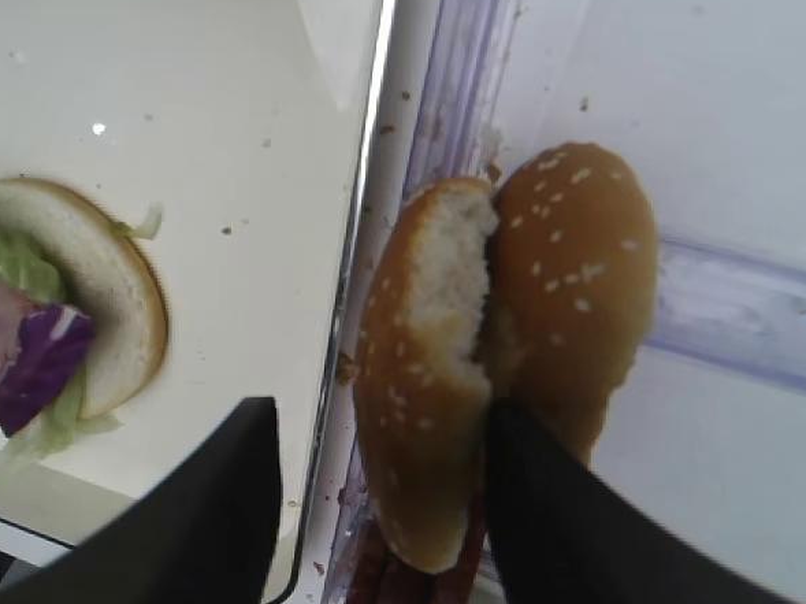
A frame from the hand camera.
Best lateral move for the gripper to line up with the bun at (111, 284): left.
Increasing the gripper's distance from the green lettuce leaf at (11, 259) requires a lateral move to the right.
